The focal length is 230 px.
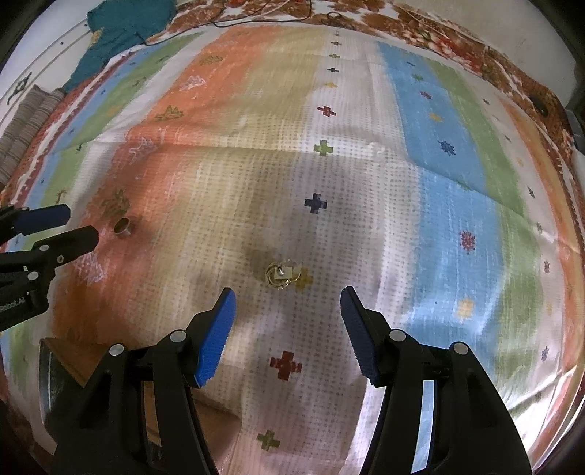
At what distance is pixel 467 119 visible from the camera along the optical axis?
0.224m

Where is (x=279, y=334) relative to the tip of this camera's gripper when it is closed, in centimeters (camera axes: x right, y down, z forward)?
(-0.9, 2.5, 0.6)

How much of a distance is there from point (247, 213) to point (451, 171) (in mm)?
205

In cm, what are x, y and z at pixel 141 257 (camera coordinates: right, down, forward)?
(-12.2, 1.5, 15.2)

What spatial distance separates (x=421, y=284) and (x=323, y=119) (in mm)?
173

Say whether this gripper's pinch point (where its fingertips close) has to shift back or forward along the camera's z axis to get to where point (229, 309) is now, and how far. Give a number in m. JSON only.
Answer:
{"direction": "back", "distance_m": 0.026}

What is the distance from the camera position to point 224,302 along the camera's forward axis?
99 millimetres

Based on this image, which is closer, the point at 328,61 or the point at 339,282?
the point at 339,282

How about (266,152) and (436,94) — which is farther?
(436,94)

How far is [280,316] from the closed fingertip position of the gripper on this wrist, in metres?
0.019

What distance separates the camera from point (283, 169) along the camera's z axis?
0.176 meters

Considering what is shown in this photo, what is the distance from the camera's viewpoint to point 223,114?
0.206 meters

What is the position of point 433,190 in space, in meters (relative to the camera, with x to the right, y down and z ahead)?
(0.125, -0.043, 0.167)

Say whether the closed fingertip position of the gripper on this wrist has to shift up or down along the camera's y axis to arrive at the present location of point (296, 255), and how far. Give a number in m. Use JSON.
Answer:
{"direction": "up", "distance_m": 0.025}

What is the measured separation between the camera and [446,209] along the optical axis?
16.3 centimetres

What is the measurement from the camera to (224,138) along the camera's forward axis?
0.633 feet

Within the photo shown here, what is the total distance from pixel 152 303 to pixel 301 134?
190 millimetres

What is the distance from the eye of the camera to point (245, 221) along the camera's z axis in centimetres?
16.3

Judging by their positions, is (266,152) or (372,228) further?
(266,152)

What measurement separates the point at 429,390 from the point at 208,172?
0.250 metres

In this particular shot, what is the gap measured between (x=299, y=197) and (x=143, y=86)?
0.344m

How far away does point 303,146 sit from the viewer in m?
0.185

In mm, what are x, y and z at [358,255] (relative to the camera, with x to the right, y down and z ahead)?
(46, 12, 151)

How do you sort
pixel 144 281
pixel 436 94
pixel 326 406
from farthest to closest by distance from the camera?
1. pixel 436 94
2. pixel 144 281
3. pixel 326 406

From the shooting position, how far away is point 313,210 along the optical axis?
16.3 centimetres

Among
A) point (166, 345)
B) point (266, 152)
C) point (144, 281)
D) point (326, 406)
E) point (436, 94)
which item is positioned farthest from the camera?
point (436, 94)

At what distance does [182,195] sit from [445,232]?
223mm
